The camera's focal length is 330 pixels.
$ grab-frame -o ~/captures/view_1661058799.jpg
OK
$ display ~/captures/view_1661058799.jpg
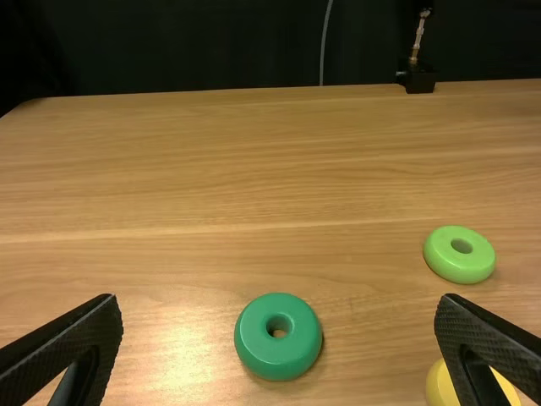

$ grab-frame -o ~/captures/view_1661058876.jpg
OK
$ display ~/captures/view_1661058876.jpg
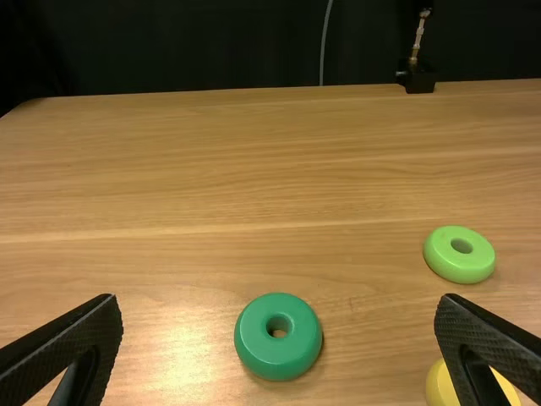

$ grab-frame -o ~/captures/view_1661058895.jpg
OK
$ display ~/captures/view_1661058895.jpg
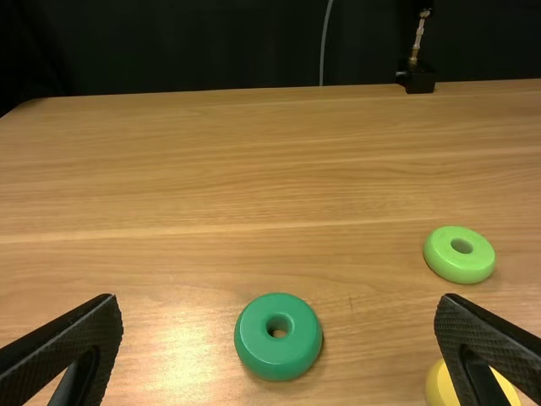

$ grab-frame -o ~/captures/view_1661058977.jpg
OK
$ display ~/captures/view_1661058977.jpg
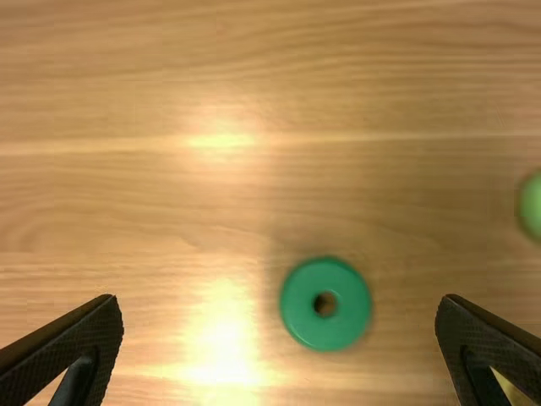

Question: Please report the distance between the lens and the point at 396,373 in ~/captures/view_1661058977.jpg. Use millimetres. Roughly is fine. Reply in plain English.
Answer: About 208 mm.

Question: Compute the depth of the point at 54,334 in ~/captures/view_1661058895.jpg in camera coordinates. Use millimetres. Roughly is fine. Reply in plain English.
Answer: About 64 mm.

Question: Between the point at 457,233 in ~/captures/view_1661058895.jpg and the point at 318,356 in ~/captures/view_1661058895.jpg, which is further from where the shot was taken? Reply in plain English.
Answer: The more distant is the point at 457,233 in ~/captures/view_1661058895.jpg.

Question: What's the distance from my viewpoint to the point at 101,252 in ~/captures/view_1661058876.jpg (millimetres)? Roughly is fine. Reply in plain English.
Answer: Its depth is about 294 mm.

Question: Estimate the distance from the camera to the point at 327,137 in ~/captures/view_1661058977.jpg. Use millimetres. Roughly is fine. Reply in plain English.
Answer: It's roughly 239 mm from the lens.

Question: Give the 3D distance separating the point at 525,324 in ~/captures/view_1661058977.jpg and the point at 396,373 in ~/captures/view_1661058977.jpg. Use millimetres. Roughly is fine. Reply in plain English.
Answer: 86 mm

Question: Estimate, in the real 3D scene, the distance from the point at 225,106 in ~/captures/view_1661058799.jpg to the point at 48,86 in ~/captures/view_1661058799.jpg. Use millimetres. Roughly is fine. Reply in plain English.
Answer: About 354 mm.

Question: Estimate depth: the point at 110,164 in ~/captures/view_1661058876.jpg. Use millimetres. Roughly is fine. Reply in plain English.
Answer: It's about 405 mm away.

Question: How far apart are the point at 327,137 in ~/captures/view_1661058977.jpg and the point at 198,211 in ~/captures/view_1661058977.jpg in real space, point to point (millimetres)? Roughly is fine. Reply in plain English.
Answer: 107 mm or so.

